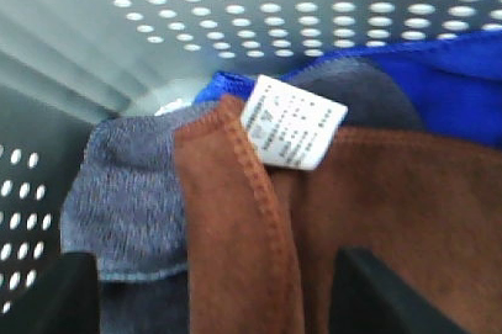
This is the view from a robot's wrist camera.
how far is the bright blue cloth located at <486, 93> away from the gripper tips
I need it in cm.
=> 11.8 cm.
Does the TCP fall short of the grey cloth located at <122, 212> after 20 cm along its heading? Return a boolean.
=> False
how far left or right do the fingers have to go to be in line with the grey cloth located at <122, 212>
I need it in cm.
=> 2.7 cm to the left.
What left-right shift would put the TCP in line with the dark brown plush towel located at <437, 274> (cm)?
=> 5.6 cm to the right.
